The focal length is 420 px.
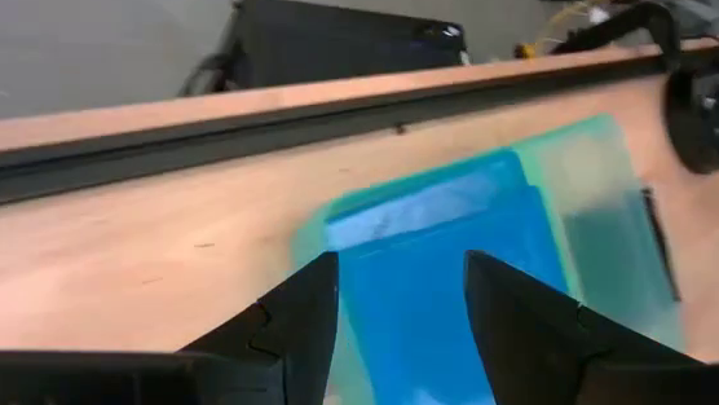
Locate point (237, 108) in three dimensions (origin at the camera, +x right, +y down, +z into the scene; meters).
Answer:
(-0.069, -0.053, 0.232)

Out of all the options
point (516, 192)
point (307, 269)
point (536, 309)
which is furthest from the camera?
point (516, 192)

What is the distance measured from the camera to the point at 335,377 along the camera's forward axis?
0.25 meters

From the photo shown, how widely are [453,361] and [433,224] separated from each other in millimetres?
86

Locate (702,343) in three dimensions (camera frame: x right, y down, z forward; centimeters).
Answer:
(37.6, 15.5, 46.2)

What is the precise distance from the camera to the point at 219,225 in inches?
9.09

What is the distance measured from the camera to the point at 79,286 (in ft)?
0.64

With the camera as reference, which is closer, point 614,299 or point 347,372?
point 347,372

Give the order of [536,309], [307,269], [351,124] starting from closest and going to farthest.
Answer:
1. [536,309]
2. [307,269]
3. [351,124]

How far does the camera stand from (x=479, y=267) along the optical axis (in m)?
0.09

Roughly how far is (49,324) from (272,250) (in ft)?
0.36

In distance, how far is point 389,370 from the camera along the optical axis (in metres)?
0.24

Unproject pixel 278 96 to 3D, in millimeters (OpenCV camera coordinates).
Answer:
(-48, -63, 245)

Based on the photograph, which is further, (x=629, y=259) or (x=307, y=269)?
(x=629, y=259)

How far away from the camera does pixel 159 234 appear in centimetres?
21.6

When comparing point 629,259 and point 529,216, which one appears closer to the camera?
point 529,216

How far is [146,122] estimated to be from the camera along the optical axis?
0.21 m

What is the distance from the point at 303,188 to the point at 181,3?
72.5 centimetres

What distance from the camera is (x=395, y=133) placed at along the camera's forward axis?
0.30 m

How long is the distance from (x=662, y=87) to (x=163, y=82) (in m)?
0.78

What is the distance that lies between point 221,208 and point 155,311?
0.204 ft

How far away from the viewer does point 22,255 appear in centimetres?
18.7

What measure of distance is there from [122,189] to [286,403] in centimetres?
19.0
